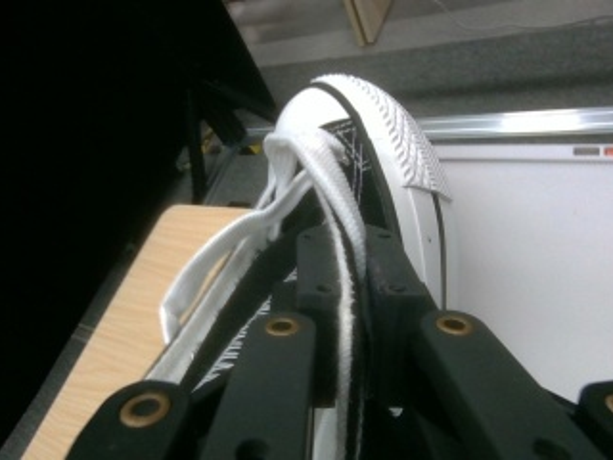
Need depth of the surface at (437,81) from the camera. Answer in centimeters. Approximately 139.9 centimeters.
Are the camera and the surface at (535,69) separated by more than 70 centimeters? Yep.
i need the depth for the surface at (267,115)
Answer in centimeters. Approximately 131.8 centimeters.
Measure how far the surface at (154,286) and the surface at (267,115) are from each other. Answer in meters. Approximately 0.921 meters.
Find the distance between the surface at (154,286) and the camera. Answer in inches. Approximately 19.9 inches.
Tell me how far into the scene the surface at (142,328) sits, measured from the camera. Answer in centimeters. Approximately 47.8 centimeters.
